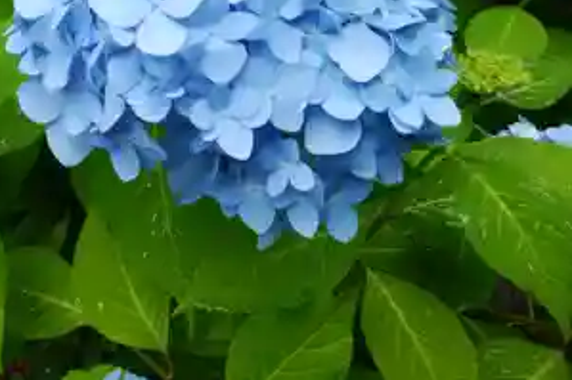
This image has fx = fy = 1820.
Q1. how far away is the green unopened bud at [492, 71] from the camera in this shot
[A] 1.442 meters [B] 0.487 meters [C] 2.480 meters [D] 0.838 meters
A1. D

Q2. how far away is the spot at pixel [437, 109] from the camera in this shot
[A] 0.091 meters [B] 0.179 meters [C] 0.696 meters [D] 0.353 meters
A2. C

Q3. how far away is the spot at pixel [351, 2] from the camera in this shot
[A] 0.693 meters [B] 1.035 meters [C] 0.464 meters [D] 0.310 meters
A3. A

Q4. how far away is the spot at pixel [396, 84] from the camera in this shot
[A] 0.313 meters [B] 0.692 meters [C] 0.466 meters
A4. B

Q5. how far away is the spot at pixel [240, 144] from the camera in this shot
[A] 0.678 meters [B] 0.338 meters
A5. A

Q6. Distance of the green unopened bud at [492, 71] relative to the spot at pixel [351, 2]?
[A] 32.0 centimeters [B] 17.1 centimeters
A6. B

